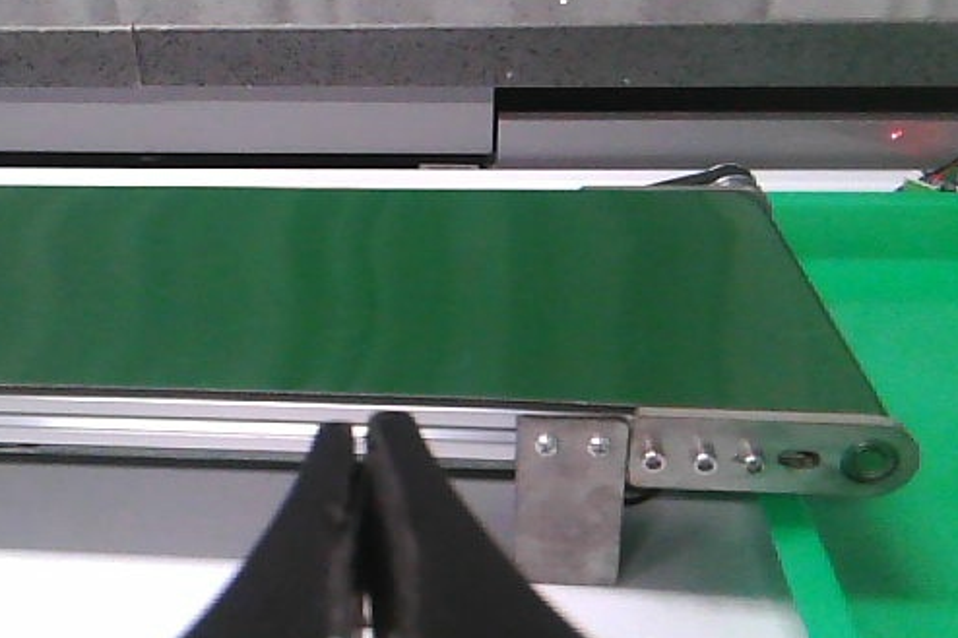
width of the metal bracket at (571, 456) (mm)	33
